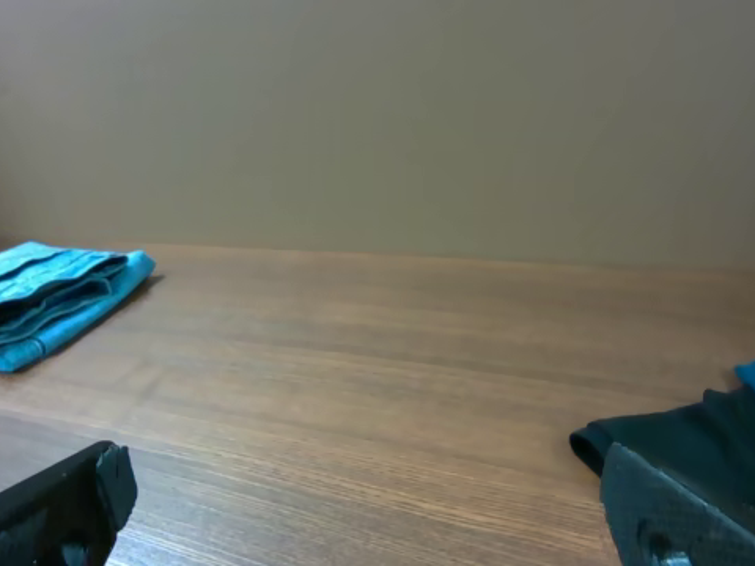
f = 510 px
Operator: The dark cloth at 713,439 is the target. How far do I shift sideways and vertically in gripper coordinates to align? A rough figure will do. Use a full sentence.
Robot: The alignment correction needed for the dark cloth at 713,439 in the end effector's frame is 9 inches to the right and 6 inches down.
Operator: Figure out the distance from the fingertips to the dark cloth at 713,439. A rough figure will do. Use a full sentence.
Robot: The dark cloth at 713,439 sits 13 inches from the gripper's fingertips.
